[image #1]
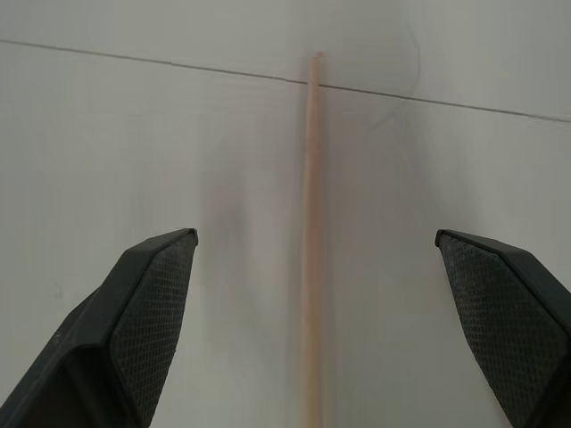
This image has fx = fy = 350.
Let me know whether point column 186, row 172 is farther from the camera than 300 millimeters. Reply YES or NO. NO
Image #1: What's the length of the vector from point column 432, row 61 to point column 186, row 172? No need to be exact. 128 millimeters
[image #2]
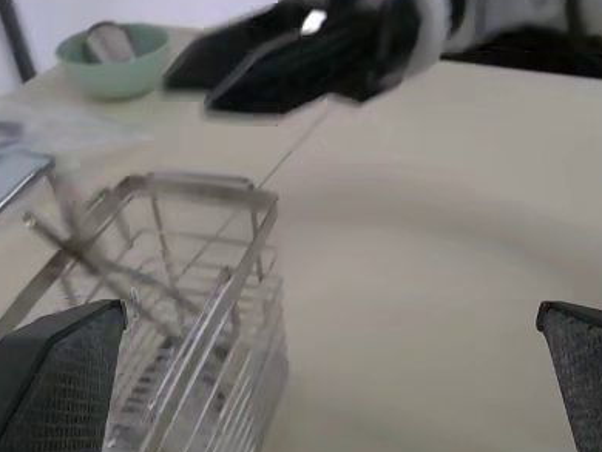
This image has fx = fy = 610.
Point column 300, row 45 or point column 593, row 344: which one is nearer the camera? point column 593, row 344
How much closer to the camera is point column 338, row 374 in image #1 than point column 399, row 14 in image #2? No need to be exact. 125 millimeters
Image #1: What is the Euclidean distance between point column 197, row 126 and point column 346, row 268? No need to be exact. 88 millimeters
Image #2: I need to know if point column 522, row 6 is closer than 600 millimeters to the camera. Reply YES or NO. YES
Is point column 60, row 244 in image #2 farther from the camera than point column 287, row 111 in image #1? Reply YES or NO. YES
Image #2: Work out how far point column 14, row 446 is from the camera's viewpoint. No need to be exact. 60 millimeters
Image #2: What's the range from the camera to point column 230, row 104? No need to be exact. 233 millimeters
